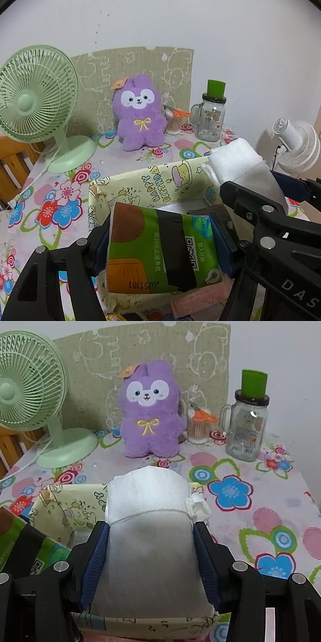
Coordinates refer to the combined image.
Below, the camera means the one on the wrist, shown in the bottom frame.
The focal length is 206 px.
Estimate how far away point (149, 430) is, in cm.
41.2
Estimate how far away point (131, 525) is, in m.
0.107
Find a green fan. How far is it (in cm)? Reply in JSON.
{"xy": [21, 392], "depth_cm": 29.4}
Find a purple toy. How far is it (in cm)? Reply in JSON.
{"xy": [149, 409], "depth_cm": 40.3}
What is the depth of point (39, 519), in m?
0.222
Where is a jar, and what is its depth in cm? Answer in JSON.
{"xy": [247, 432], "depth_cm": 36.8}
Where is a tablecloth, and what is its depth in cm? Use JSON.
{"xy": [268, 513], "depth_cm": 29.8}
